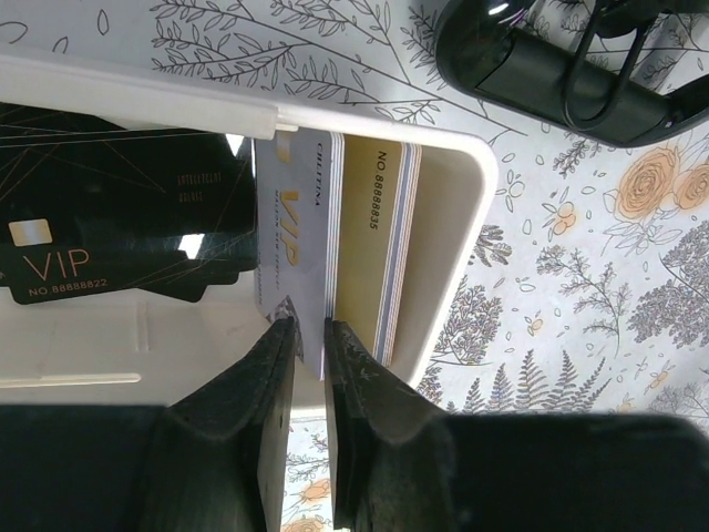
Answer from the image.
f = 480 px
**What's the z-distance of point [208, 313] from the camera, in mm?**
182 millimetres

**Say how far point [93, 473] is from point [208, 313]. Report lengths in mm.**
158 millimetres

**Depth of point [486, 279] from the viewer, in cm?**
24.8 centimetres

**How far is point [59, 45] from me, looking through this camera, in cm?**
13.1 centimetres

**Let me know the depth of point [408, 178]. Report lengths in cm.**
12.7 centimetres

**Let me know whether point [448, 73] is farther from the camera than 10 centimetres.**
yes

